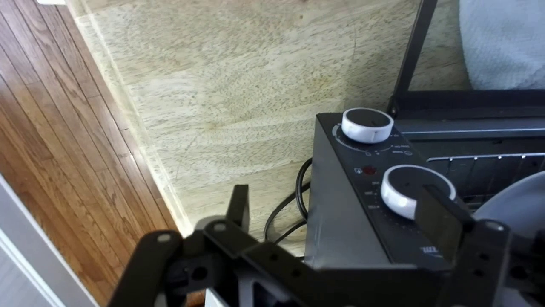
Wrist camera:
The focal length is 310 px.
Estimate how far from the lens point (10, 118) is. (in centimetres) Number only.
111.6
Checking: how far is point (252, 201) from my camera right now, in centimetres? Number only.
37.1
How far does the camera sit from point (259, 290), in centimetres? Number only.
9.8
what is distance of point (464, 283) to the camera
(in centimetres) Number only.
7.9
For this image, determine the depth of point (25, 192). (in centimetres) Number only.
124.4
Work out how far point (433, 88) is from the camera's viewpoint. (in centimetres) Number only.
33.4
